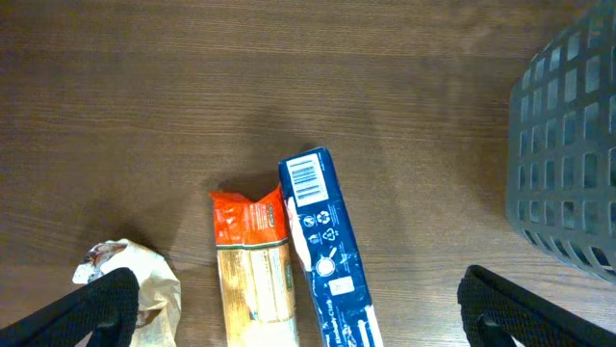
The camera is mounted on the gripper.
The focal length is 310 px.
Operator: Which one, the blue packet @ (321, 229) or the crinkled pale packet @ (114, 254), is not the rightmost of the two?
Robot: The crinkled pale packet
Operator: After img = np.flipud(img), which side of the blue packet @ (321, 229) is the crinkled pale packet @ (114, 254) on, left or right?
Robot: Left
